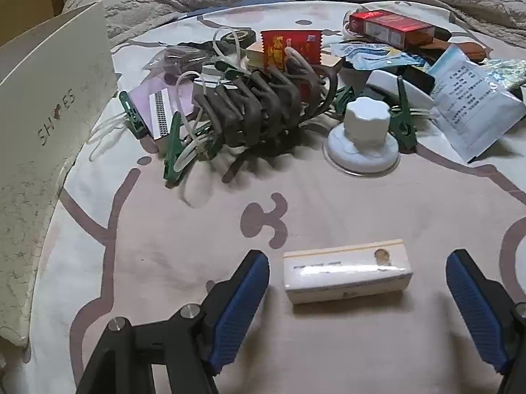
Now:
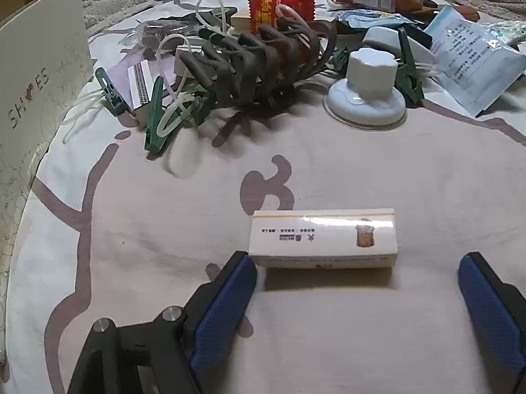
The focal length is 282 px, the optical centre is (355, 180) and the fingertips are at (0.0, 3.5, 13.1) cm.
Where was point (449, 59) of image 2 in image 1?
[448, 102]
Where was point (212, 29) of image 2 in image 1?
[228, 60]
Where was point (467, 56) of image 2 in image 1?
[466, 101]
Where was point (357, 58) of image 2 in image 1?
[352, 110]
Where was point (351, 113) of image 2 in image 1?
[345, 161]
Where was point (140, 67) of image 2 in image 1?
[161, 96]
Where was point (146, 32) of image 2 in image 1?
[167, 60]
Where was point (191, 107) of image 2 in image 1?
[206, 140]
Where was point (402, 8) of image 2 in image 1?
[411, 43]
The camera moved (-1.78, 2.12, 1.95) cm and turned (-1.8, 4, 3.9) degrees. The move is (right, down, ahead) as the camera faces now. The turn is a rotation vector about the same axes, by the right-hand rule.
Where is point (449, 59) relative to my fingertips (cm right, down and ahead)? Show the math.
Match in image 1: (448, 102)
Lens distortion: too large to triangulate
Depth ≈ 20.4 cm
Right of the camera ≈ 7.6 cm
Down from the camera ≈ -9.9 cm
Offset = (right, down, depth) - fingertips = (7.6, -9.9, 20.4) - (0.0, 3.5, 13.1) = (7.6, -13.4, 7.3) cm
Between the fingers? no
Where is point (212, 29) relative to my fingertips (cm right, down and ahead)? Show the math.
Match in image 1: (228, 60)
Lens distortion: too large to triangulate
Depth ≈ 19.1 cm
Right of the camera ≈ -12.1 cm
Down from the camera ≈ -12.9 cm
Offset = (right, down, depth) - fingertips = (-12.1, -12.9, 19.1) - (0.0, 3.5, 13.1) = (-12.1, -16.4, 6.0) cm
Between the fingers? no
